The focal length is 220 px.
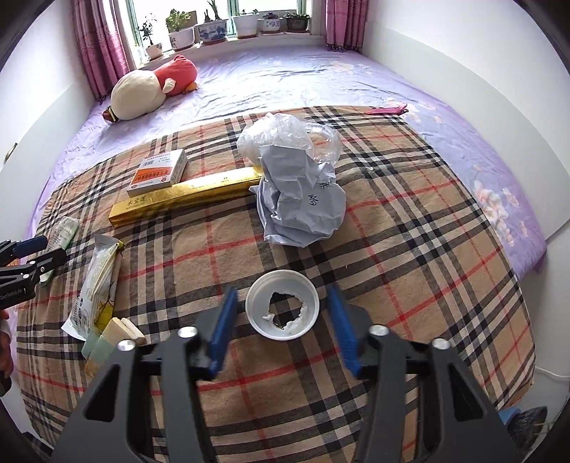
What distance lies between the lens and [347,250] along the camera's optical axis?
141mm

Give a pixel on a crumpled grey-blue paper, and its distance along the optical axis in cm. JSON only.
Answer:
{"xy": [303, 206], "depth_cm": 12.3}

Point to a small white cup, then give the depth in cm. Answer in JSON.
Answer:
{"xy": [281, 309], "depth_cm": 12.3}

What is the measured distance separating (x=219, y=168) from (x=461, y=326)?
0.781 feet

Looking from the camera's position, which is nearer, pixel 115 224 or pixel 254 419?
pixel 254 419

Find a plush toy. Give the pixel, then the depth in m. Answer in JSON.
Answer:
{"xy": [153, 87], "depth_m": 0.727}

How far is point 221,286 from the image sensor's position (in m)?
0.131

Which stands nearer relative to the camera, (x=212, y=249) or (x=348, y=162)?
(x=212, y=249)

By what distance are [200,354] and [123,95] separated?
115.7 cm

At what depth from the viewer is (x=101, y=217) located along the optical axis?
0.167 meters

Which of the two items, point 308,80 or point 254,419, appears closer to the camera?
point 254,419

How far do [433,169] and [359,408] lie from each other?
22.7 centimetres

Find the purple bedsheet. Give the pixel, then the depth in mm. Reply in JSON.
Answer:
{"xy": [285, 78], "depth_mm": 919}

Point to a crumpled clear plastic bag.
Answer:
(285, 135)

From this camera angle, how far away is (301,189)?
0.393 feet

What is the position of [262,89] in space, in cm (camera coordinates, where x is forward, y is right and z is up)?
(84.3, -10.1, 66.8)

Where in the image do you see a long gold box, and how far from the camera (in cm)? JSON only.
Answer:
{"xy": [185, 201], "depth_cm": 16.2}

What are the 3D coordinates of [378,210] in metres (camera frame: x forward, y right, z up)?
(0.159, 0.073, 0.019)

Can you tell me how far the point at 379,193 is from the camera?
0.168 metres

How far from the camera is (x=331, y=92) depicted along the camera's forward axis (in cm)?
82.8

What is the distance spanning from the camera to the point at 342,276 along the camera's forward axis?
0.132 meters

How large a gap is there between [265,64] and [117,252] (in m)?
1.403

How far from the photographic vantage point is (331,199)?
135 mm
